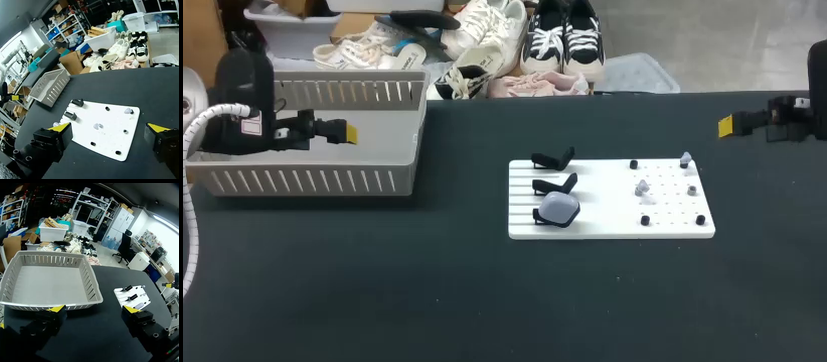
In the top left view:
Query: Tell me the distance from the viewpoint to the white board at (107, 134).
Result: roughly 0.26 m
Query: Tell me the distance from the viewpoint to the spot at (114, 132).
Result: roughly 0.25 m
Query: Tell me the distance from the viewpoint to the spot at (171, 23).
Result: roughly 1.54 m
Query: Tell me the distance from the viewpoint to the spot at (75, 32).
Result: roughly 3.30 m
